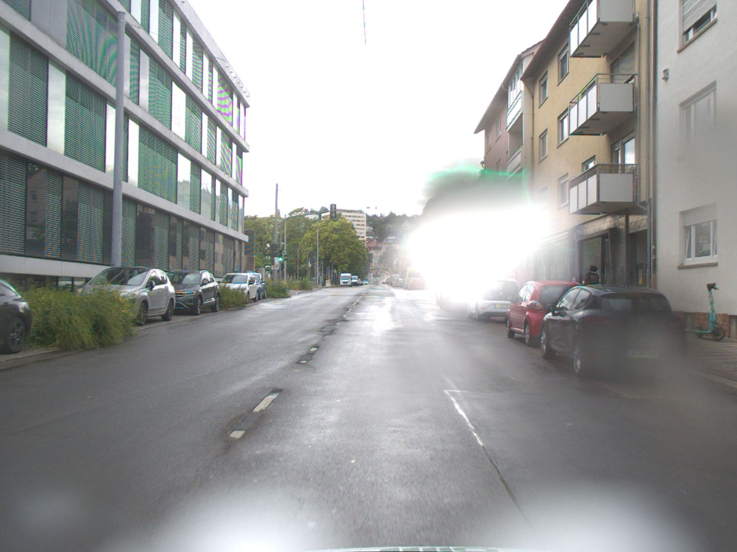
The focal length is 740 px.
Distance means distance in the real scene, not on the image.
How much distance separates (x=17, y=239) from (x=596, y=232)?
19898mm

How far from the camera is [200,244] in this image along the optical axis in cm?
4755

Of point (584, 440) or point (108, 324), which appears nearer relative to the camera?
point (584, 440)

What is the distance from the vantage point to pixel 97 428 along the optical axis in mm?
7534

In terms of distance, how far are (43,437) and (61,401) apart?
210cm

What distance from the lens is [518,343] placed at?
702 inches

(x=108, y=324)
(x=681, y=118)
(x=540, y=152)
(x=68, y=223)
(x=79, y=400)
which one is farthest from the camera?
(x=540, y=152)

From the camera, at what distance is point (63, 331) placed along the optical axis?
15.2m

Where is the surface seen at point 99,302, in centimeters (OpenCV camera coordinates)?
(-572, 54, 1609)

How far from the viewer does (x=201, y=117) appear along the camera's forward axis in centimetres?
4740

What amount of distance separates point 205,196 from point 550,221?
2373cm

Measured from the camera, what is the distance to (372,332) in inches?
792

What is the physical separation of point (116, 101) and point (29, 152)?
8.28 m

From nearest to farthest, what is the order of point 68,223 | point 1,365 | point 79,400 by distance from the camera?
point 79,400 → point 1,365 → point 68,223

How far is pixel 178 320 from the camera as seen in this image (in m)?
25.0

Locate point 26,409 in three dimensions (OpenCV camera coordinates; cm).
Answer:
(-388, 144, 862)

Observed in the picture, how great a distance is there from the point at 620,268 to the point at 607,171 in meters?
3.71

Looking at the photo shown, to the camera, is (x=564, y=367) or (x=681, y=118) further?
(x=681, y=118)

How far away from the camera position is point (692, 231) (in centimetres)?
1926

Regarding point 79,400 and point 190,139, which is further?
point 190,139

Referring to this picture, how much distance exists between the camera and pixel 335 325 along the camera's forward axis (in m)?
22.8

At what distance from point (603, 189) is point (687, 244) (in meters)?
3.79

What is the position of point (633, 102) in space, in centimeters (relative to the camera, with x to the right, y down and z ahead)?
(816, -509, 2253)
